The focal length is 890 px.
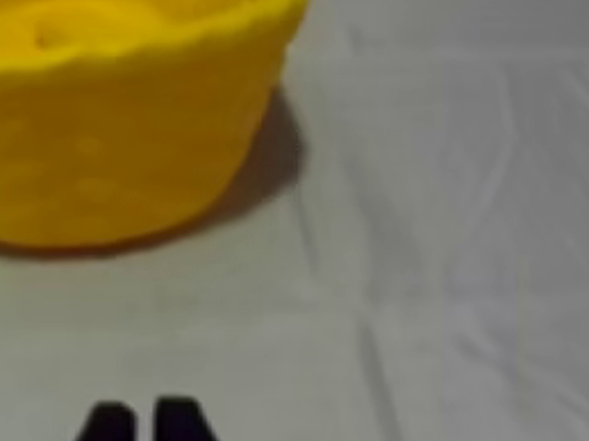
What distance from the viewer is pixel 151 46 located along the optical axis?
28.3 cm

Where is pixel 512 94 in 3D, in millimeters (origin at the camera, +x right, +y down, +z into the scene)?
(118, -68, 465)

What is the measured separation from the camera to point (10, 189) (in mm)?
318

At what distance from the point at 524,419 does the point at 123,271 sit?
0.169 metres

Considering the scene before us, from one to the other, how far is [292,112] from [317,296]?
0.385ft

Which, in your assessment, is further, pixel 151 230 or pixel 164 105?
pixel 151 230

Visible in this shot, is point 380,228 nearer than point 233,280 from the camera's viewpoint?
No

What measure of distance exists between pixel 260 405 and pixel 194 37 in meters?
0.132

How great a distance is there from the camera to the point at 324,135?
425 mm

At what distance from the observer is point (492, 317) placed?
35.4 centimetres

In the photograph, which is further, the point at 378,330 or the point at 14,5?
the point at 14,5

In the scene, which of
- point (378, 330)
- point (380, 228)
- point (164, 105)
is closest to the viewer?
point (164, 105)

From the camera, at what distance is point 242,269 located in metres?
0.359

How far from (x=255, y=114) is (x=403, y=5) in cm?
20.7

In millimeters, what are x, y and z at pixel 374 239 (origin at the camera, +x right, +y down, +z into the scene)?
(34, 8, 378)

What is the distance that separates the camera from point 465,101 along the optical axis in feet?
1.493

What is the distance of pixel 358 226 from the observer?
383 mm

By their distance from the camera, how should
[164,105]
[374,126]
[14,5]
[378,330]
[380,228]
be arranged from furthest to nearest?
1. [14,5]
2. [374,126]
3. [380,228]
4. [378,330]
5. [164,105]

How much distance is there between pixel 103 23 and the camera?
0.472 m

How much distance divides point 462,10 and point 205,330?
0.286 meters

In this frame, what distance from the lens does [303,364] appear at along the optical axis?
329 millimetres

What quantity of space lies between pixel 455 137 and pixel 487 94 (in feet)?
0.151

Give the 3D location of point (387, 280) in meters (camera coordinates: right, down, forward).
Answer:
(0.038, 0.024, 0.363)
